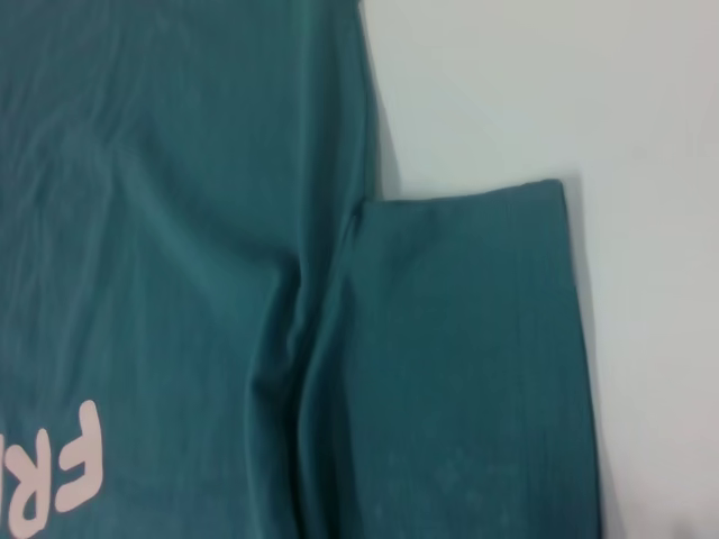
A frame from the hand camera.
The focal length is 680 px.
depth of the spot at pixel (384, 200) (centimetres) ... 27
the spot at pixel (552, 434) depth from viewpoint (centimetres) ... 21
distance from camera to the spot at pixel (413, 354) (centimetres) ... 24
